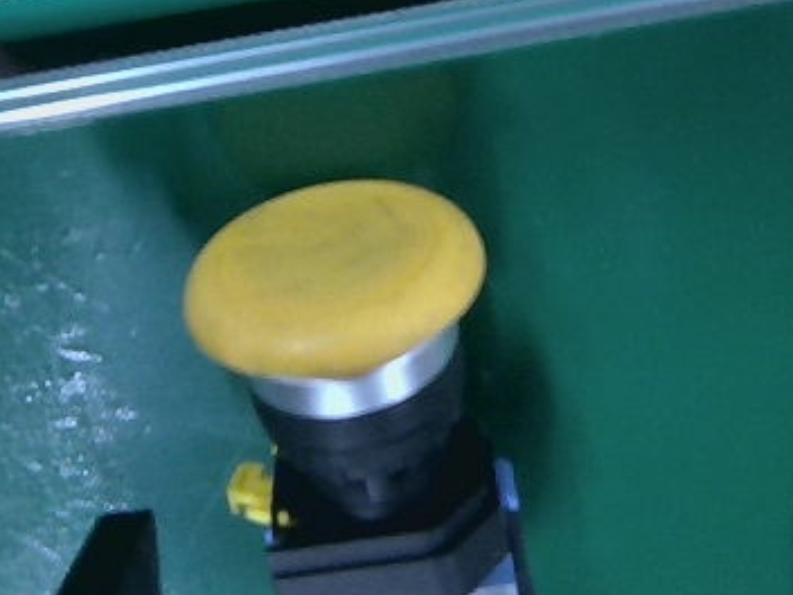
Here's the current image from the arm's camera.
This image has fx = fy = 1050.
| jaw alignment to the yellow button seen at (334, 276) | left 1.9 centimeters / up 4.3 centimeters |
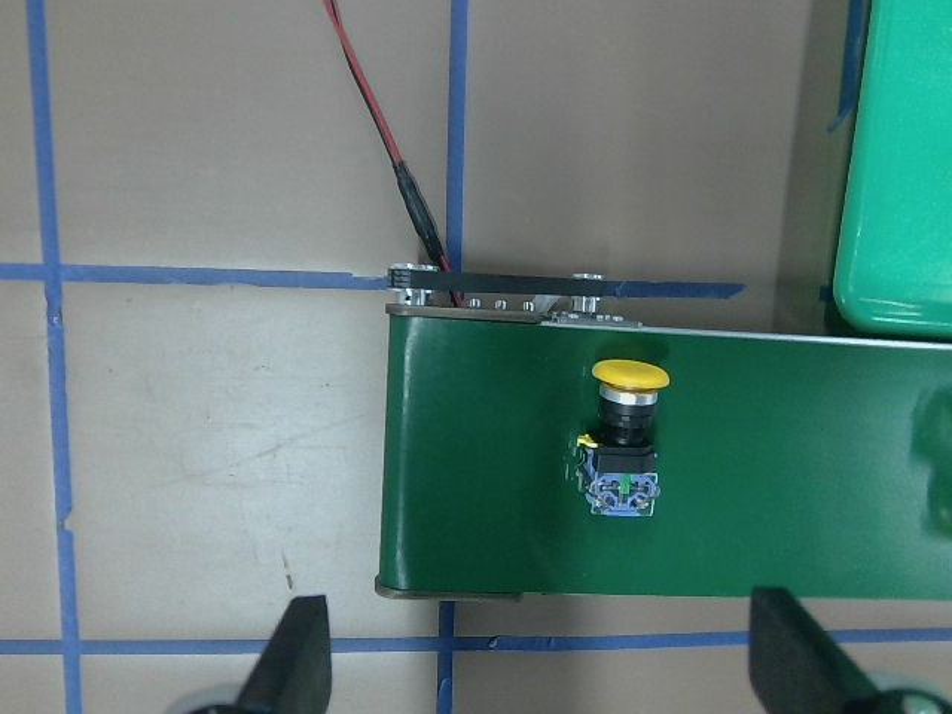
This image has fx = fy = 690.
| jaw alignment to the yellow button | right 6.3 centimeters / up 2.6 centimeters |
